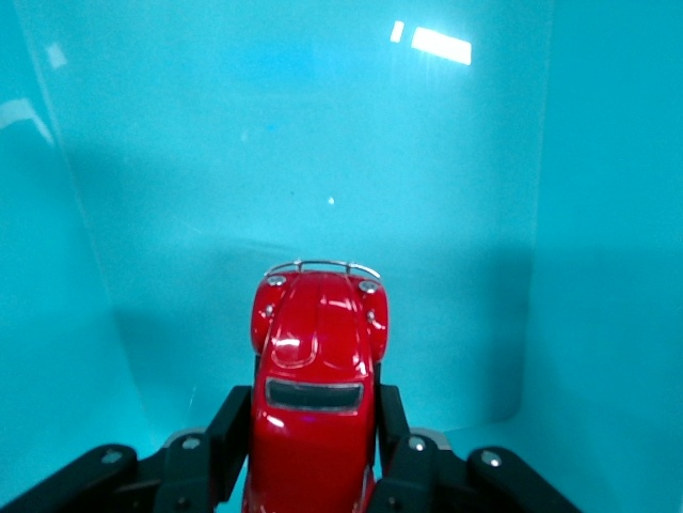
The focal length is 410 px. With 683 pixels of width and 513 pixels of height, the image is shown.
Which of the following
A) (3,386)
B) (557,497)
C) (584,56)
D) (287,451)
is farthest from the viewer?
(584,56)

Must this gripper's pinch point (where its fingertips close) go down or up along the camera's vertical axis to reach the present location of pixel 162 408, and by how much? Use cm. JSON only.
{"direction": "down", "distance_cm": 2.5}

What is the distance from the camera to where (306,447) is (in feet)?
0.396

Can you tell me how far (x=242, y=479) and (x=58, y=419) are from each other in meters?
0.079

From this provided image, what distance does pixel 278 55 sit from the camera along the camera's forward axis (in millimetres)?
182

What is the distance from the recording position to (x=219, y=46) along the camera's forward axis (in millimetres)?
178

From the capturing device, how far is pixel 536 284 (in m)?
0.229

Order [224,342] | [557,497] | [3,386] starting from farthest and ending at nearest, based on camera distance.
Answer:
[224,342]
[3,386]
[557,497]

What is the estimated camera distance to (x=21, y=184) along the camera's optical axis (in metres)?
0.156

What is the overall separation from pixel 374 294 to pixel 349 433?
0.151ft

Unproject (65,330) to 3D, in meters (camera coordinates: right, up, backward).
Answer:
(-0.119, -0.031, -0.175)

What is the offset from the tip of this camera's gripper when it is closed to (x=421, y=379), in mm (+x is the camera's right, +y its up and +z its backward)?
(57, -14, -85)

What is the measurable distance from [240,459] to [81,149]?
148 mm

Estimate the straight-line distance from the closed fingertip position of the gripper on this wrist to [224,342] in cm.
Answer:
8.2

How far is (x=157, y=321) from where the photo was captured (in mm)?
214

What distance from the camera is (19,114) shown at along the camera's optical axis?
15.7cm

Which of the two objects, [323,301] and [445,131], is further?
[445,131]

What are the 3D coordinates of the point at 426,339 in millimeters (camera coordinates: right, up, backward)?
(48, -47, -241)

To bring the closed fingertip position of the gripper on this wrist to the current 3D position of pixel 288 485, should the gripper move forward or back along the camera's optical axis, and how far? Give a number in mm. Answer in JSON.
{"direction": "back", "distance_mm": 43}

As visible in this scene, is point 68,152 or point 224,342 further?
point 224,342

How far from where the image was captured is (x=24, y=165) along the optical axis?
0.518 feet

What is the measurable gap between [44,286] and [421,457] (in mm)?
157

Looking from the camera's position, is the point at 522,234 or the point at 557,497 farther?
the point at 522,234

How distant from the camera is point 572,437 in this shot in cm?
21.3

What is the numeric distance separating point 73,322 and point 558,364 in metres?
0.238

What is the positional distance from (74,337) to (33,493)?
9.9 centimetres

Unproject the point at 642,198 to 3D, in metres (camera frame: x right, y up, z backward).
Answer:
(0.117, 0.023, -0.160)
